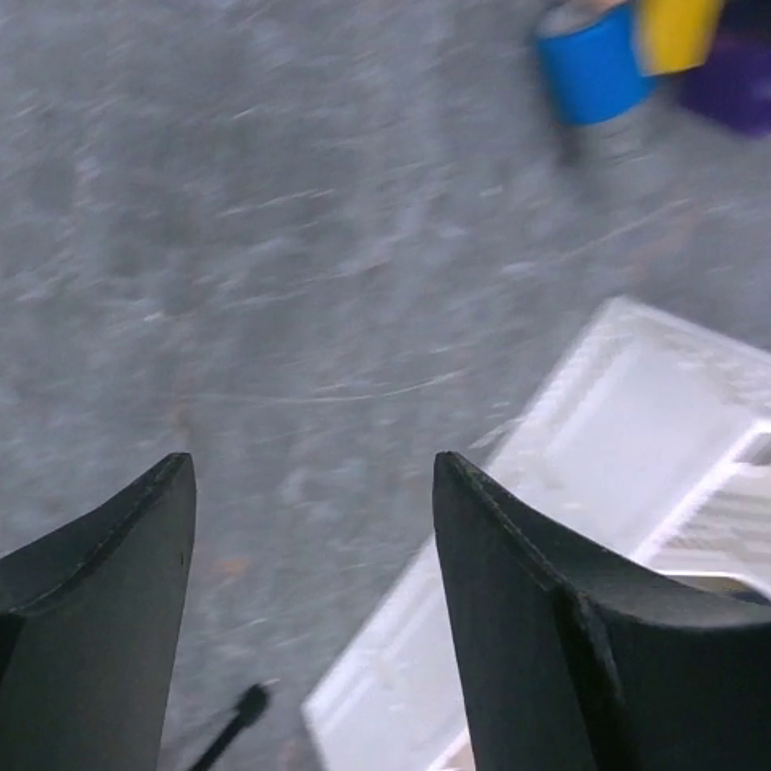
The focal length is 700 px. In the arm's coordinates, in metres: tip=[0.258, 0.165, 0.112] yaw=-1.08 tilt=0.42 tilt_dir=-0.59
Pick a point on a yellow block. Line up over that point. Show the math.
Yellow block: pixel (677, 47)
Spot straight below the gripper: (196, 244)
Offset right in the picture ≈ 0.163 m
Offset up in the picture ≈ 0.049 m
Picture right, in the arm's axes = (cos(yaw), sin(yaw)) = (cos(-1.08), sin(-1.08)) = (0.471, -0.882)
Picture up, in the arm's axes = (-sin(yaw), cos(yaw)) = (0.882, 0.471)
Move = offset right × picture right + offset up × picture up = 0.163 × (0.471, -0.882) + 0.049 × (0.882, 0.471) = (0.120, -0.121) m
New position = tip + move = (0.258, 0.165) + (0.120, -0.121) = (0.378, 0.044) m
Distance to move = √(0.120² + (-0.121)²) = 0.170 m
Lined up to begin with (within 0.02 m)? 0.170 ≥ 0.02, so no
